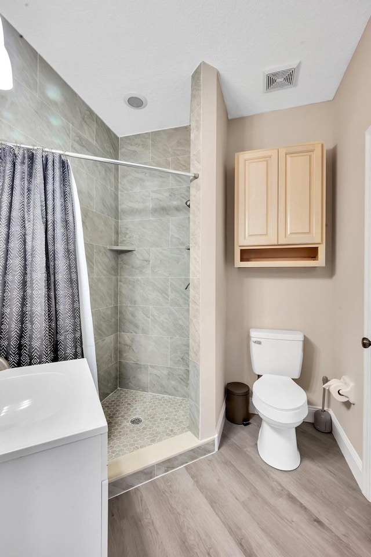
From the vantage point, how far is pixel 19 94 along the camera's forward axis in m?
1.51

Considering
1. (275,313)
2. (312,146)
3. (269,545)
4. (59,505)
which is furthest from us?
(275,313)

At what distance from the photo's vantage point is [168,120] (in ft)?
7.54

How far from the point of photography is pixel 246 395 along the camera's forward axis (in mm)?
2041

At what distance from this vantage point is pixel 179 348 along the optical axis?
2.43 metres

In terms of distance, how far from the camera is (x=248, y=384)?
2.24 metres

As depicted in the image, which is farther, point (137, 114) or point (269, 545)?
point (137, 114)

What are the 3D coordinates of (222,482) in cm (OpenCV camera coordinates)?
(22, 122, 150)

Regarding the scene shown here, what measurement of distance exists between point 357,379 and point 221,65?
7.27ft

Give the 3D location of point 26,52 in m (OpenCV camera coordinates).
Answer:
(-0.99, -1.40, 1.55)

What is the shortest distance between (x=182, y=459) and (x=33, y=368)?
111 cm

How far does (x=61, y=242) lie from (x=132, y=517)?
1.49 metres

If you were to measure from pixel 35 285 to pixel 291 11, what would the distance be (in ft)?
6.61

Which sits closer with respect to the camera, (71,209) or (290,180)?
(71,209)

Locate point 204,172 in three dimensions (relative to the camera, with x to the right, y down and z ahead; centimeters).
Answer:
(13, -71, 167)

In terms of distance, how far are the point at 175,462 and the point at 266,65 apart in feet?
8.74

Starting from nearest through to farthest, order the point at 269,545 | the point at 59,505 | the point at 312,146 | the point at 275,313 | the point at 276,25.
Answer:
the point at 59,505 < the point at 269,545 < the point at 276,25 < the point at 312,146 < the point at 275,313

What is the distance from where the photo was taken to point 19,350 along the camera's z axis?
1.30 m

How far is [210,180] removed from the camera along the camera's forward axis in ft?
5.55

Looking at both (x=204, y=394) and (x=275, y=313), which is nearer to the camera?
(x=204, y=394)

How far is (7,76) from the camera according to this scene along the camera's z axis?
38.2 inches

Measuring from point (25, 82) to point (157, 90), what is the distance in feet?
2.92

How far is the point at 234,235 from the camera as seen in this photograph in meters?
2.09
